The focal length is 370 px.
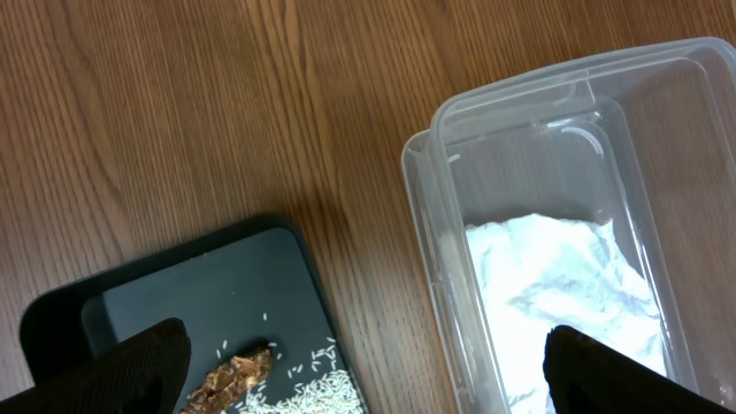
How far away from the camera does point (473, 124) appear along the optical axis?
0.279 meters

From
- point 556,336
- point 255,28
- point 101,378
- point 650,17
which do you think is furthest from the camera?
point 650,17

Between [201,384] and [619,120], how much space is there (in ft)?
1.246

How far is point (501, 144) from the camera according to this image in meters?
0.303

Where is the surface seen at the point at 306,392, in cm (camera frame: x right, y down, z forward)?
(-4.7, 13.8, 27.9)

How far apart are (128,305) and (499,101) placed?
29.0 centimetres

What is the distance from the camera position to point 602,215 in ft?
1.009

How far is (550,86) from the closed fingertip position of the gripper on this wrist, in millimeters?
182

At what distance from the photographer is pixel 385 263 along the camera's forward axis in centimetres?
29.3

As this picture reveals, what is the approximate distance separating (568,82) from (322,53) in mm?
183

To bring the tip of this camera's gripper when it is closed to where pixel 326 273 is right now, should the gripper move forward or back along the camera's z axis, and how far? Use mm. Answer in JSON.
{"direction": "forward", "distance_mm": 193}

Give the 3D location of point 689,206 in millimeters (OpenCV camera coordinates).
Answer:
(230, -2, 265)

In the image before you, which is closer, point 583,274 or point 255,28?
point 583,274

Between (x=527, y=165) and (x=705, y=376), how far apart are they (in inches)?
9.04

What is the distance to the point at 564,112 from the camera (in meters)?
0.301

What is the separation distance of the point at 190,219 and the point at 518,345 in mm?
261

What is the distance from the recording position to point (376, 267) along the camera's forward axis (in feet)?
0.959

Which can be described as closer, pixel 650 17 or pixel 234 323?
pixel 234 323

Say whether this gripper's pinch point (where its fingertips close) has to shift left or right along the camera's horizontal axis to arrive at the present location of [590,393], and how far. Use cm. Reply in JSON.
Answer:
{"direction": "right", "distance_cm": 4.8}

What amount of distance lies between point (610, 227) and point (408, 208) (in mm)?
153

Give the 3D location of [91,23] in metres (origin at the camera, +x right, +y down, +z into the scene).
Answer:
(-0.215, -0.143, 0.286)

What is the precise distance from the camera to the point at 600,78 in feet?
0.757

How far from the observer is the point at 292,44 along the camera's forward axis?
298mm

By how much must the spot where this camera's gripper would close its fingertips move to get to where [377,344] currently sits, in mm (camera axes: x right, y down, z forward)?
(7, 71, 194)

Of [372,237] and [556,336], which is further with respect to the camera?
[372,237]

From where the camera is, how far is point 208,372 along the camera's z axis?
273mm

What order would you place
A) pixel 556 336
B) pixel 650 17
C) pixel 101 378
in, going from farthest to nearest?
1. pixel 650 17
2. pixel 556 336
3. pixel 101 378
